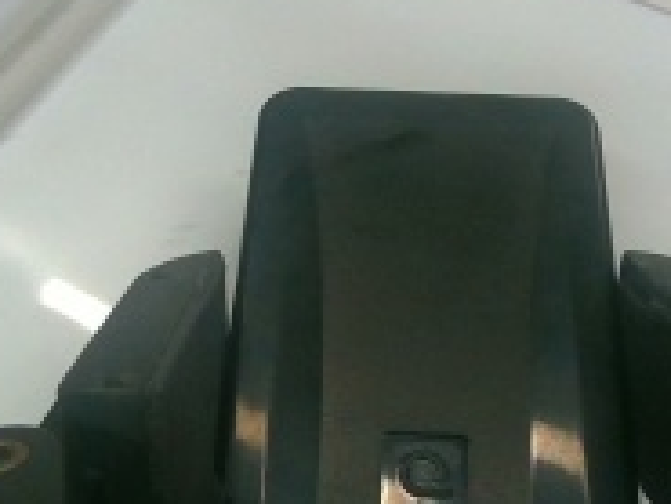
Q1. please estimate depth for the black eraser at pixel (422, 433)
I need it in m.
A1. Around 0.084 m

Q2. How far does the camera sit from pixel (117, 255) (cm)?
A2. Around 13.9 cm

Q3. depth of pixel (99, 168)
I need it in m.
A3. Around 0.149 m

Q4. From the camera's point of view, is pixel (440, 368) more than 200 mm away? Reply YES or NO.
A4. NO

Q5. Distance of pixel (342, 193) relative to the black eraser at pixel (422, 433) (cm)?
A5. Around 3.3 cm

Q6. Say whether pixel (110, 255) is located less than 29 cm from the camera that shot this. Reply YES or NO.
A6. YES

